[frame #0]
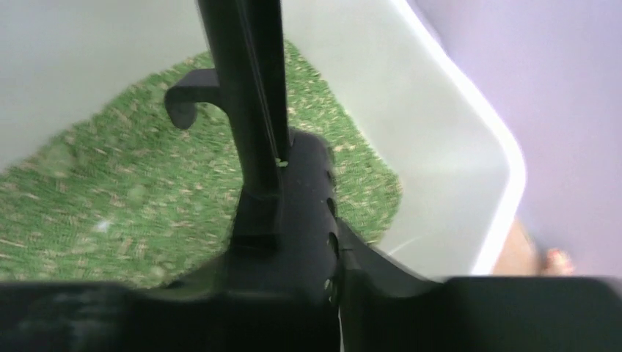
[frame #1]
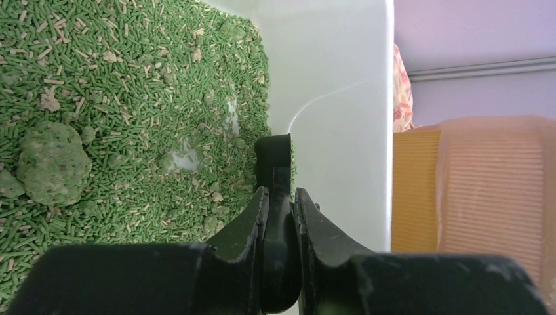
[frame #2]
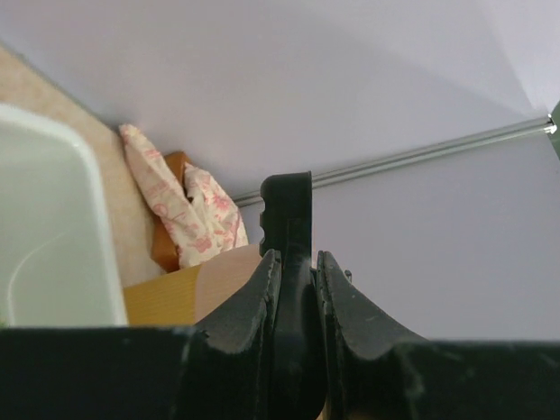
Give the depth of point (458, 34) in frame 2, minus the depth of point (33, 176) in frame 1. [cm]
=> 53.2 cm
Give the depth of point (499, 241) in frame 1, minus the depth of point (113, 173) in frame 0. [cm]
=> 4.6 cm
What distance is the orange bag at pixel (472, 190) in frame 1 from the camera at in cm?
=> 31.9 cm
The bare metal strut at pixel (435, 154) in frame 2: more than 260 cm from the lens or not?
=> No
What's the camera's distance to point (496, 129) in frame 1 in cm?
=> 33.3 cm
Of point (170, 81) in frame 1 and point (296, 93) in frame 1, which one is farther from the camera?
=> Point (296, 93) in frame 1
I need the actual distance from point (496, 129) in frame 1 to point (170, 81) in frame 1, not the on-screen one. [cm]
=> 35.9 cm
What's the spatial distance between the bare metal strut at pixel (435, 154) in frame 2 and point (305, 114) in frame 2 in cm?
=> 43.8 cm
